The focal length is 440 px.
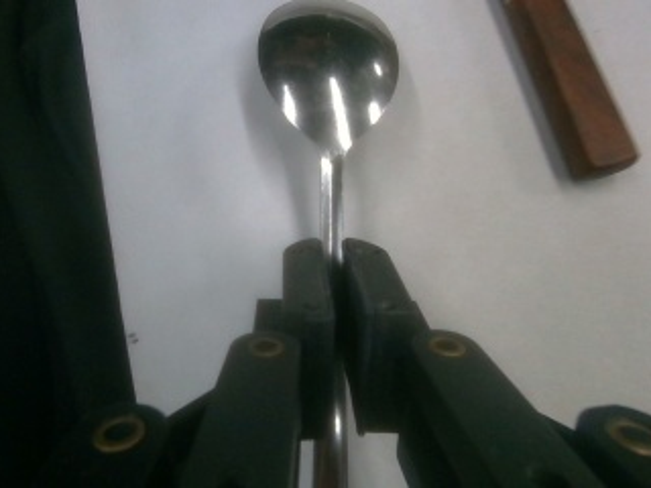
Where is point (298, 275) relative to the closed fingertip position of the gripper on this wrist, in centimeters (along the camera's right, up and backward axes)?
(-0.6, 0.3, 2.5)

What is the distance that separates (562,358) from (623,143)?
0.197 ft

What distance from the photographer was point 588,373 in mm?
122

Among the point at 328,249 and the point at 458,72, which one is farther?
the point at 458,72

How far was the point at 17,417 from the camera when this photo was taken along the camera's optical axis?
0.142 m

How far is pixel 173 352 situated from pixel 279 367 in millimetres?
63

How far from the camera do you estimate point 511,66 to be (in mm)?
138

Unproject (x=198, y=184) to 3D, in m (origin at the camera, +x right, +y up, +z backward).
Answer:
(-0.037, 0.017, -0.125)

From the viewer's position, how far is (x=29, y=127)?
0.550 ft

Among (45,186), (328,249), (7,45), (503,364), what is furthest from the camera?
(7,45)

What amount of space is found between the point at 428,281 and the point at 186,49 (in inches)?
3.94

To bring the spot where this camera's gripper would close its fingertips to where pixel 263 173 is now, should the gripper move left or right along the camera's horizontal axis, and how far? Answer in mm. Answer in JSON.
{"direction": "left", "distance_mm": 18}

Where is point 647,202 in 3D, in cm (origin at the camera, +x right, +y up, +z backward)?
(9.1, 1.2, -13.2)

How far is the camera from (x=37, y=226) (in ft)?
0.520

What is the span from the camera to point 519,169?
132 millimetres

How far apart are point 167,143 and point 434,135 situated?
3.08 inches

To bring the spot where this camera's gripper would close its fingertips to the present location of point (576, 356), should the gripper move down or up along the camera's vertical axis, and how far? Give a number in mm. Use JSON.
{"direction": "down", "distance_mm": 21}

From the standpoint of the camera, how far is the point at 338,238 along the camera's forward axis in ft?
0.325

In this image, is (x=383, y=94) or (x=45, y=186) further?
(x=45, y=186)

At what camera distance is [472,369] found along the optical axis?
0.066 metres

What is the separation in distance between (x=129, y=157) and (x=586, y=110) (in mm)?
129

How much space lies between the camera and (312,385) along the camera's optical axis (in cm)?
7.5

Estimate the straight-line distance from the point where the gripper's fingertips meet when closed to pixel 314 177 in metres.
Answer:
0.032

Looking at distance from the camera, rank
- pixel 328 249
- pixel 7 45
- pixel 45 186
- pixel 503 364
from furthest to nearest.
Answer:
pixel 7 45 > pixel 45 186 > pixel 503 364 > pixel 328 249

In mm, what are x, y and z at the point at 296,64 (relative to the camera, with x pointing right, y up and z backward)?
(-6, 39, -95)

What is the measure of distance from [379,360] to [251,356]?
22mm
